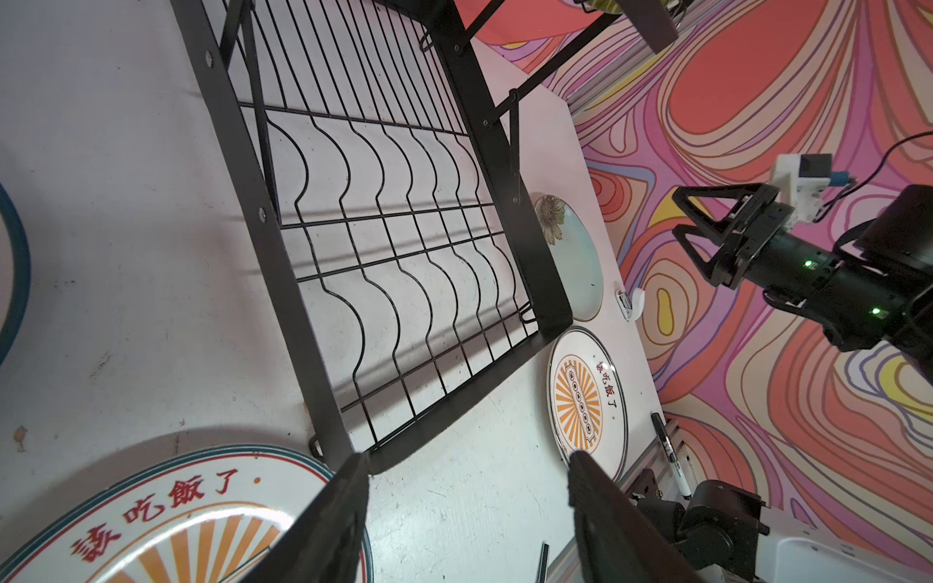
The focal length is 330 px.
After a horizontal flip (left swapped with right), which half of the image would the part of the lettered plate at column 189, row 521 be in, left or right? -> right
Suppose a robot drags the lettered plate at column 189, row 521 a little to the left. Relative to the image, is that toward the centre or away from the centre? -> away from the centre
